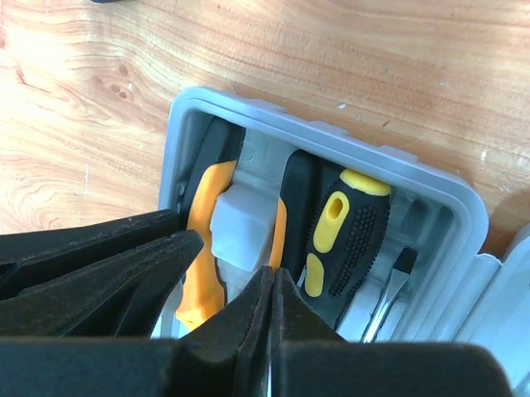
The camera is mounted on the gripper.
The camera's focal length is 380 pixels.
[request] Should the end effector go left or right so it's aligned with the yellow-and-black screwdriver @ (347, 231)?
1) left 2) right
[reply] 2) right
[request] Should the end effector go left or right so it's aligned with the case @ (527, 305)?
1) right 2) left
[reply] 1) right
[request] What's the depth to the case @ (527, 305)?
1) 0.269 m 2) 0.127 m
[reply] 2) 0.127 m
